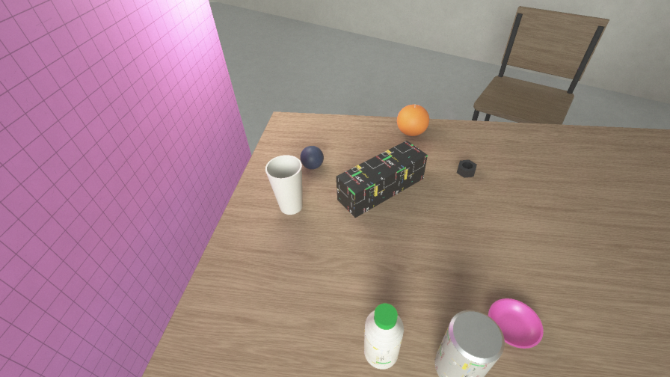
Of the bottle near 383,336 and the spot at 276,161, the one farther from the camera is the spot at 276,161.
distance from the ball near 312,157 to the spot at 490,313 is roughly 0.48 metres
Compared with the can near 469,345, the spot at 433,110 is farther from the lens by 2.28 metres.
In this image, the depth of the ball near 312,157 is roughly 0.80 metres.
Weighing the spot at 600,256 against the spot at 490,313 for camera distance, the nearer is the spot at 490,313.
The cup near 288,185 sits 0.67 metres from the camera.
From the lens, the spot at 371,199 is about 0.72 metres away.
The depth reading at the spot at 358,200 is 0.69 metres.
